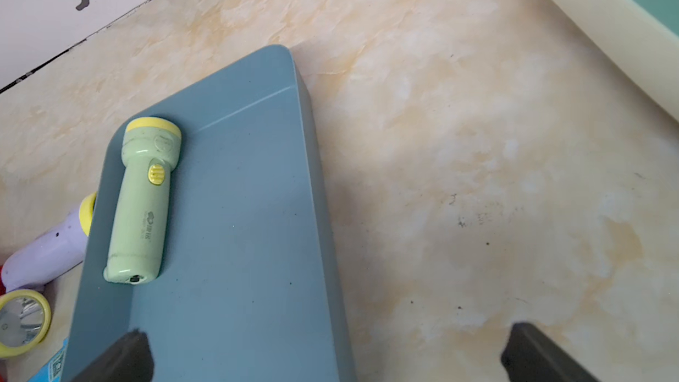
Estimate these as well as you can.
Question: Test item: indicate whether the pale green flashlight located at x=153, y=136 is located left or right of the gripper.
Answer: left

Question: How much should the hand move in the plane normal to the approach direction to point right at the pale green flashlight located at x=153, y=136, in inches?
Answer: left by 5.9in, down by 1.8in

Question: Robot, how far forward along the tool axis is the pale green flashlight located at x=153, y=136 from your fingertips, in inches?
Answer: around 8.4in

